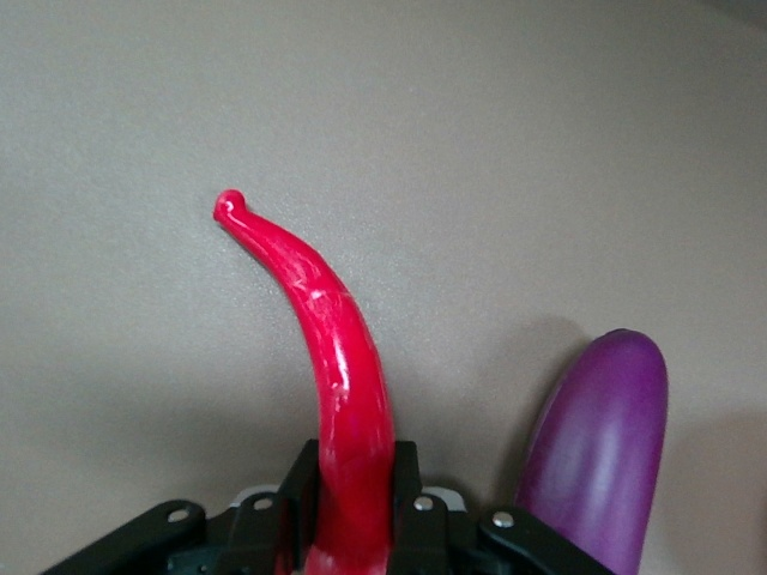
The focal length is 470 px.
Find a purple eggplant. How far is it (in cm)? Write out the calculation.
Location: (590, 473)
Edges: (534, 434), (659, 459)
Apparent size = √((659 − 534)² + (459 − 434)²) = 127 px
True size ≈ 3.8 cm
Depth = focal length × true size ÷ apparent size = 470 × 3.8 ÷ 127 = 14.1 cm
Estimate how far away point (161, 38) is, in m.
0.169
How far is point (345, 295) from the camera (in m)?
0.158
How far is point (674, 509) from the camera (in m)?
0.171
